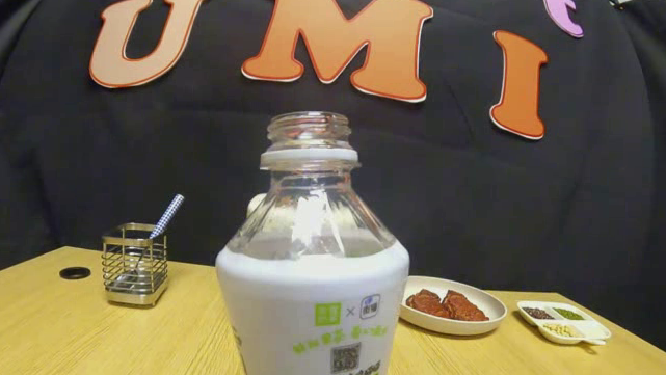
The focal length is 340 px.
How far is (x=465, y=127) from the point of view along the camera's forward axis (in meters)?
0.609

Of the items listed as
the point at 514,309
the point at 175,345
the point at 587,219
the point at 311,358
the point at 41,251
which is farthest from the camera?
the point at 587,219

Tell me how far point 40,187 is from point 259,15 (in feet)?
2.023

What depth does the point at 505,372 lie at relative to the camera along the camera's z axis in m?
0.241

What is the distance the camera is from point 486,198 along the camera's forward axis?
616 mm

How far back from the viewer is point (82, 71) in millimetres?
552

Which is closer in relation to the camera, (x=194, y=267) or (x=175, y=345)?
(x=175, y=345)

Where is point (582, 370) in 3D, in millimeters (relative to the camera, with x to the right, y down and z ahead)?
(272, 198, 235)

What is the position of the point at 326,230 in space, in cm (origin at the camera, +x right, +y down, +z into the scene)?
(-0.2, 1.2, 8.6)

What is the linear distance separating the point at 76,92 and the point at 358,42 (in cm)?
58.4

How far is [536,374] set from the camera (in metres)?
0.234

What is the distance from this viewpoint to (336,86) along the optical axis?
0.580 metres

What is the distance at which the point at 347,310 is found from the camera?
0.251 feet

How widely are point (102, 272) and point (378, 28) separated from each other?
674mm

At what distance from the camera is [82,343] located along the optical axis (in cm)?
20.3

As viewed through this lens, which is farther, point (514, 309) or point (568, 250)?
point (568, 250)

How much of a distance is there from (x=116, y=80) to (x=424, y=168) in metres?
0.628

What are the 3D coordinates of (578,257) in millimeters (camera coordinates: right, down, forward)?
(593, 152, 649)

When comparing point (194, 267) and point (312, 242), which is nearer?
point (312, 242)

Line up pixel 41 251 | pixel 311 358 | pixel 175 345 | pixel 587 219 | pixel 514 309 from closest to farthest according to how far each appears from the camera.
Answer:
pixel 311 358 < pixel 175 345 < pixel 514 309 < pixel 41 251 < pixel 587 219

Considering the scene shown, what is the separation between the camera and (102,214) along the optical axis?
0.562 metres

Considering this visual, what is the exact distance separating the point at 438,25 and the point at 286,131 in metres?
0.680

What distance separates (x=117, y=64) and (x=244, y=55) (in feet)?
0.893
